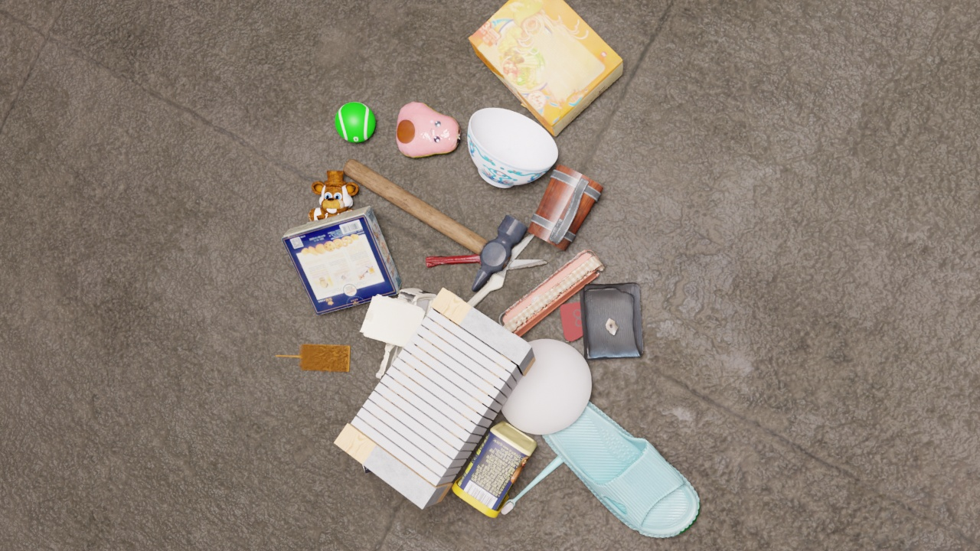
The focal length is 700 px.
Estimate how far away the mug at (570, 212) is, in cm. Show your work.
Edge pixels: (580, 172), (544, 241)
True size ≈ 11.6 cm
Apparent size = sqrt((580 - 544)^2 + (241 - 172)^2) = 78 px
Depth = focal length * true size / apparent size = 700 * 11.6 / 78 = 104.1 cm
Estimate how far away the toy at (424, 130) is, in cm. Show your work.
Edge pixels: (396, 129), (460, 129)
True size ≈ 10.3 cm
Apparent size = 460 - 396 = 64 px
Depth = focal length * true size / apparent size = 700 * 10.3 / 64 = 112.7 cm
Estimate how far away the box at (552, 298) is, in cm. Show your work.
Edge pixels: (506, 329), (597, 257)
True size ≈ 17.9 cm
Apparent size = sqrt((597 - 506)^2 + (329 - 257)^2) = 116 px
Depth = focal length * true size / apparent size = 700 * 17.9 / 116 = 108.0 cm
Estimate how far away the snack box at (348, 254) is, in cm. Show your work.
Edge pixels: (299, 276), (388, 247)
True size ≈ 14.8 cm
Apparent size = sqrt((388 - 299)^2 + (276 - 247)^2) = 94 px
Depth = focal length * true size / apparent size = 700 * 14.8 / 94 = 110.2 cm
